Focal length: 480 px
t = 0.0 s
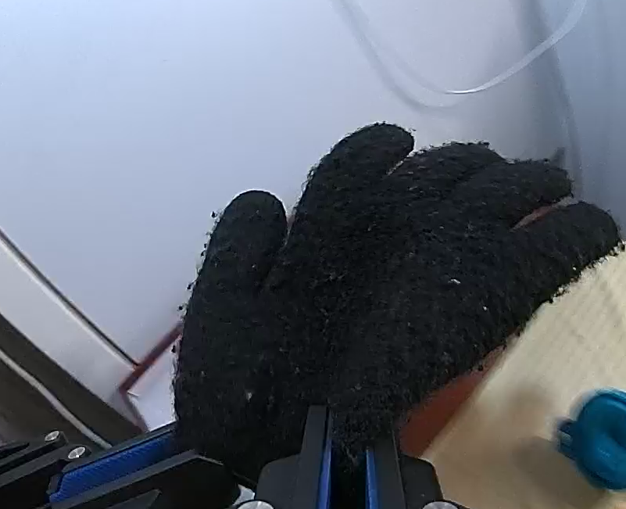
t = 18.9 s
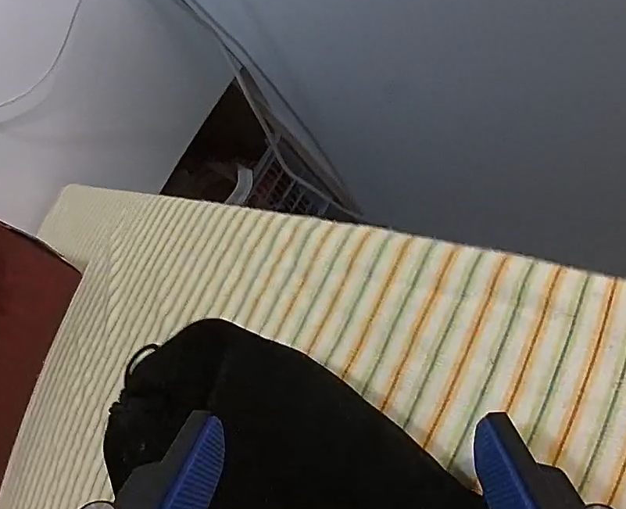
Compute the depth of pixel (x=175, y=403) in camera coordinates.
around 5.5 inches
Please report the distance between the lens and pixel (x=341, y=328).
around 6.4 inches
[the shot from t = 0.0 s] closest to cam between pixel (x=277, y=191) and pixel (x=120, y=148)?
pixel (x=120, y=148)
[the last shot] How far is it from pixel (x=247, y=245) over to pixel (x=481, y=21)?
around 11.7 inches
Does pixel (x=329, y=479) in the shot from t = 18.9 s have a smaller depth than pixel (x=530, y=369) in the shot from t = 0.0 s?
yes
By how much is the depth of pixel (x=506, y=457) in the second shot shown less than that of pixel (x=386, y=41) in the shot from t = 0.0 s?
13.3 inches
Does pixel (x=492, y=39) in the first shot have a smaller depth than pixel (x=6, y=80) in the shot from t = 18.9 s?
no
